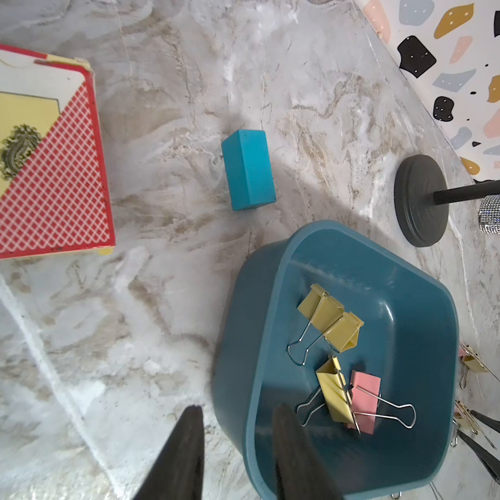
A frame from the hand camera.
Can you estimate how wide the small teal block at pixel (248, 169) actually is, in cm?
It measures about 3.4 centimeters.
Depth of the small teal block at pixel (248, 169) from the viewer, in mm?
I'd say 199 millimeters.
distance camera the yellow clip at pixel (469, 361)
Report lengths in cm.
Roughly 43.0 centimeters.
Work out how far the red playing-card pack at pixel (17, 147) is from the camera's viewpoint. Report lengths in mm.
It's about 133 millimeters away.
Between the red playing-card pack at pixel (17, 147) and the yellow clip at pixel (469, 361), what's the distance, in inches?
Approximately 22.9 inches.
